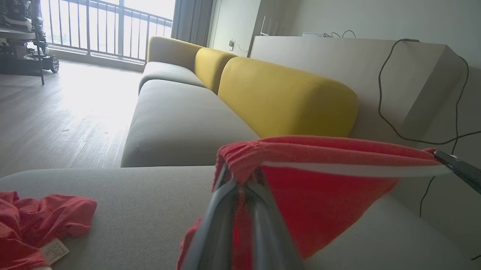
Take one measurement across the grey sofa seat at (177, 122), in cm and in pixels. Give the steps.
Real size ≈ 52.2 cm
Edges: (131, 123), (243, 121)
Apparent size = sqrt((243 - 131)^2 + (123 - 121)^2) = 112 px
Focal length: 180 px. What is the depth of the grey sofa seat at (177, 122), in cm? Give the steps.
Distance from the camera = focal length * real size / apparent size = 180 * 52.2 / 112 = 83.9 cm
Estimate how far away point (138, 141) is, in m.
0.608
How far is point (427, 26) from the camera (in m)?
0.815
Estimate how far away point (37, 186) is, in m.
0.323
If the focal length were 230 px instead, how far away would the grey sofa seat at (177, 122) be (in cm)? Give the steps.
Distance from the camera = focal length * real size / apparent size = 230 * 52.2 / 112 = 107.2 cm
